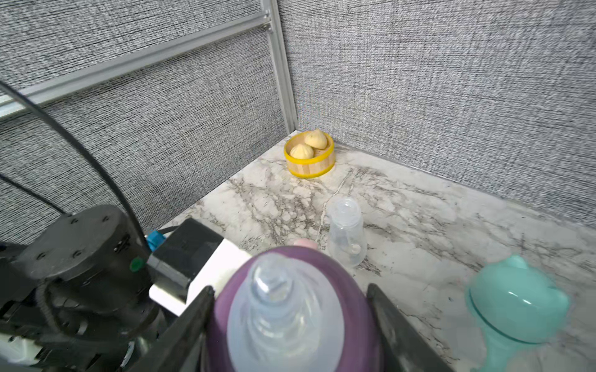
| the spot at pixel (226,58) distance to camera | 67.2 cm |
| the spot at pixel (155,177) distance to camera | 63.9 cm |
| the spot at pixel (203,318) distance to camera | 8.1 cm |
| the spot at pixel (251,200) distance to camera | 64.3 cm |
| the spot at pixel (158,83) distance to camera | 57.2 cm |
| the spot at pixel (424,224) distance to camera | 47.0 cm |
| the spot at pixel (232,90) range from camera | 72.0 cm |
